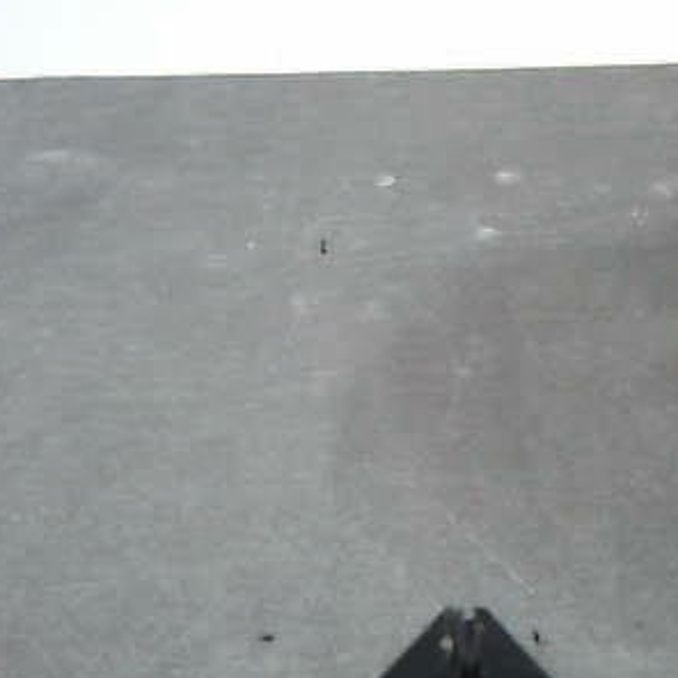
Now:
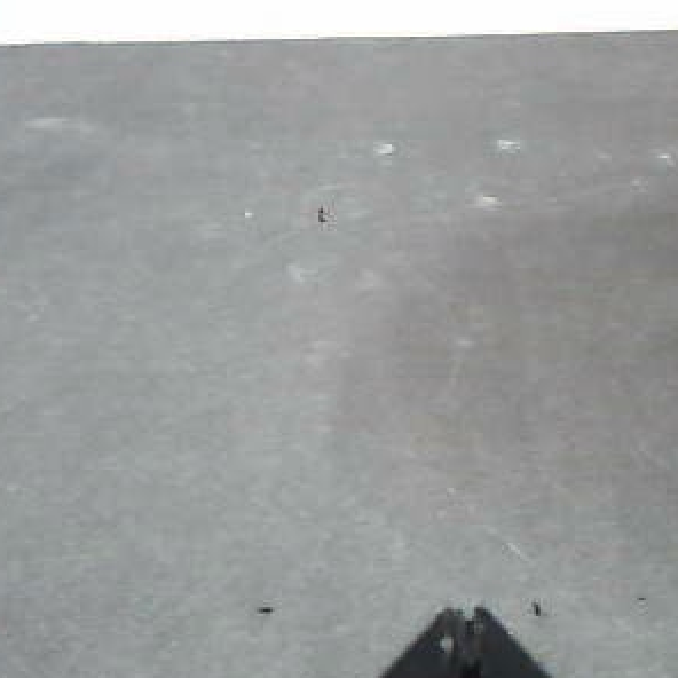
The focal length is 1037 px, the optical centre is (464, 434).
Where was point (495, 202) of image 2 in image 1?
[495, 233]
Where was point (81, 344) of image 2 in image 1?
[85, 375]
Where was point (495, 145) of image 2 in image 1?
[495, 177]
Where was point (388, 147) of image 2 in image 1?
[389, 180]
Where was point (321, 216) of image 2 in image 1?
[323, 247]
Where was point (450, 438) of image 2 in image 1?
[450, 467]
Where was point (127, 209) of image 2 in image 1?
[131, 241]
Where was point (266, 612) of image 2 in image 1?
[268, 640]
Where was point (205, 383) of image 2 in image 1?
[207, 413]
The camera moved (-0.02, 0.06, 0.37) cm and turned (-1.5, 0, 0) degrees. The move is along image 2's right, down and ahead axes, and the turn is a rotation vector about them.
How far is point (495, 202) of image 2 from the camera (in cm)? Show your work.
In image 1: (495, 233)
Lens distortion: small
With the camera's turn undone = (495, 233) rotated by (1.5, 0, 0) degrees = (495, 205)
Disparity in y = 205 - 202 = 3 px, too small to triangulate
Depth ≈ 48.6 cm
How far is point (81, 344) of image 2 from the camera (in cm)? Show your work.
In image 1: (85, 375)
Lens distortion: small
With the camera's turn undone = (85, 375) rotated by (1.5, 0, 0) degrees = (84, 348)
Disparity in y = 348 - 344 = 4 px, too small to triangulate
Depth ≈ 38.2 cm
